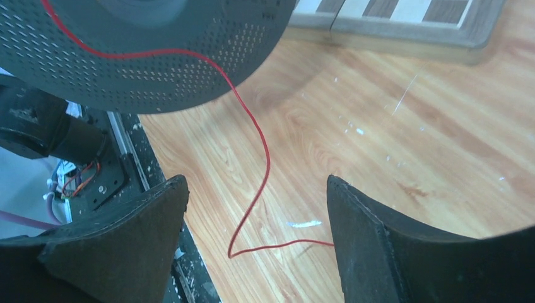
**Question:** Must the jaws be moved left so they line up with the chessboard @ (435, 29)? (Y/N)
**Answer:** N.

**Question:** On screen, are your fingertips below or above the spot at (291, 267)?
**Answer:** Above.

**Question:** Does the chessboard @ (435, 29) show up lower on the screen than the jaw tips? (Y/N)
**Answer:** N.

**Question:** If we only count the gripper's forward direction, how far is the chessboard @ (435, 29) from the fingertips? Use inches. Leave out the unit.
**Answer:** 6.4

